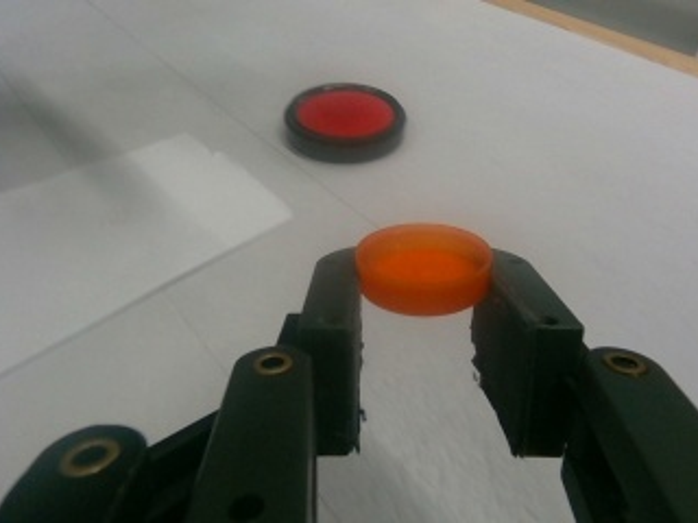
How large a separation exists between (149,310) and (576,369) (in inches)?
6.32

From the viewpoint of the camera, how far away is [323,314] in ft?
0.26

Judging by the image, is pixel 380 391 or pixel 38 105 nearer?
pixel 380 391

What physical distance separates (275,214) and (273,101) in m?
0.11

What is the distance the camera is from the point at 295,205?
0.23 metres

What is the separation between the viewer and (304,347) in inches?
2.92

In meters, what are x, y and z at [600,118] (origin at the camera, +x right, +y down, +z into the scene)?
(0.161, -0.091, 0.291)

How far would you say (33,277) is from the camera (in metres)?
0.20

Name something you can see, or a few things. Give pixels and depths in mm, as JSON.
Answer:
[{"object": "small orange cap", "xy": [422, 266], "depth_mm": 106}]

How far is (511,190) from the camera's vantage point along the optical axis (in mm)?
239

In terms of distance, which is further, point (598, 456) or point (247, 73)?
point (247, 73)

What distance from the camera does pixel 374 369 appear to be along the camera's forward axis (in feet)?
0.55

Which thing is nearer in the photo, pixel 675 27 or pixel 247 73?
pixel 247 73

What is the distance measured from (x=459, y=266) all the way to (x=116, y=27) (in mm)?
389

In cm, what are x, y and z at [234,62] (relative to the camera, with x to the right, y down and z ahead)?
(-8.0, -14.2, 34.0)

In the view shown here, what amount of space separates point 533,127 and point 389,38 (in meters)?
0.15

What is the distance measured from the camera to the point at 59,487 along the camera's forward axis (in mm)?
53

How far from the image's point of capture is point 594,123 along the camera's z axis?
0.29m
